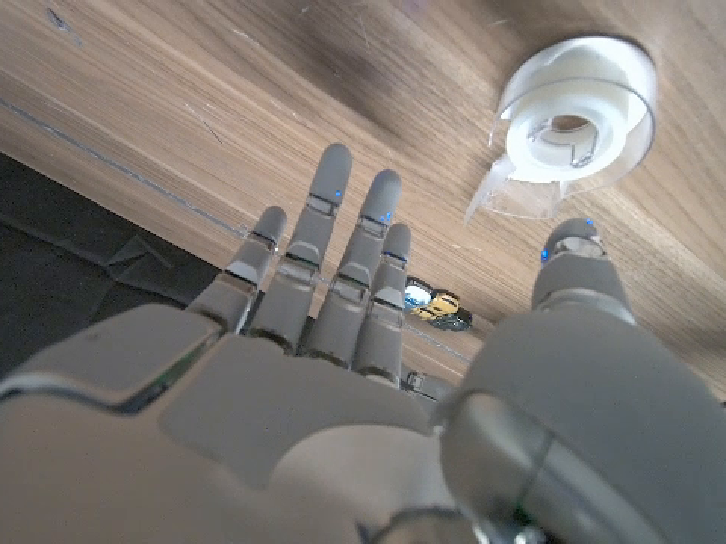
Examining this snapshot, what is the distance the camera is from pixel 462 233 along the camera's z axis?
0.27m

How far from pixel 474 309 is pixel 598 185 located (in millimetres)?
210

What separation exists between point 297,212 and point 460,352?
339mm

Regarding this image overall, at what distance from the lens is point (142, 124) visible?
0.31 meters

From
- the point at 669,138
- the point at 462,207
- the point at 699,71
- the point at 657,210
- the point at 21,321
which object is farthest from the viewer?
the point at 21,321

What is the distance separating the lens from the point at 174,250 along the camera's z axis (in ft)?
2.29

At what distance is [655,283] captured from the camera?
23.2 centimetres

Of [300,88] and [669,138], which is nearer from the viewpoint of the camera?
[669,138]

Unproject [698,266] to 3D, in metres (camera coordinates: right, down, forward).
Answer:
(0.195, -0.002, 0.206)

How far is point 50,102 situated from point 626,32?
47.4 centimetres

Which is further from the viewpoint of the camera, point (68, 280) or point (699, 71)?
point (68, 280)

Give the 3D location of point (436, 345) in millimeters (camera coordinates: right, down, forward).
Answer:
(117, 110, 545)

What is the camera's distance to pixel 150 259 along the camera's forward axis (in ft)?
2.22

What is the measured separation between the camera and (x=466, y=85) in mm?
164

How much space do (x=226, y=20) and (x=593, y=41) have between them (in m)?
0.17

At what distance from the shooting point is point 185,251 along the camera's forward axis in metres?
0.70

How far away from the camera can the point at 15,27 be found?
0.26 m
